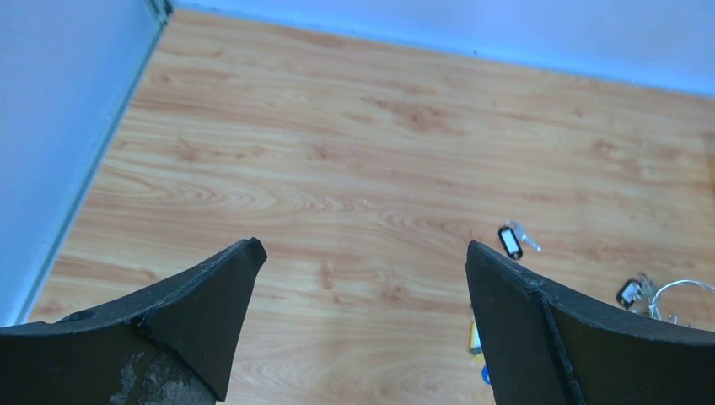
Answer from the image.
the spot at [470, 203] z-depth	0.52 m
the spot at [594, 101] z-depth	0.63 m
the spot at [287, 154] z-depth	0.52 m
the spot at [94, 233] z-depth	0.45 m
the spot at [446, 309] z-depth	0.45 m
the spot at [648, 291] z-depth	0.49 m
